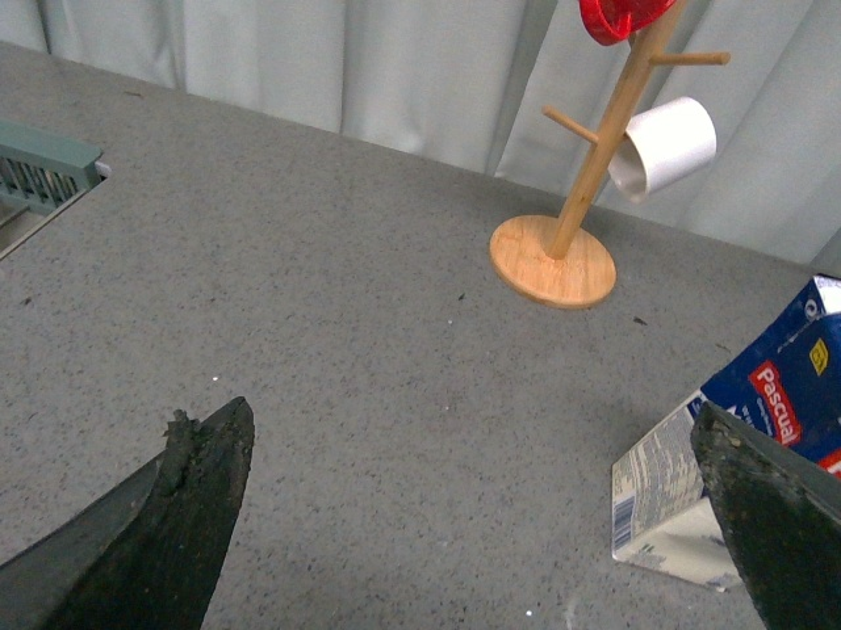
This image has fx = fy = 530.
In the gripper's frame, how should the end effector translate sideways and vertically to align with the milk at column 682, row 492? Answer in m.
right: 0.138 m, down: 0.162 m

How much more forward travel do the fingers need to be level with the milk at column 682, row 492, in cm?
about 12.6 cm

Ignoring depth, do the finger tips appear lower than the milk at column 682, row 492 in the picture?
no

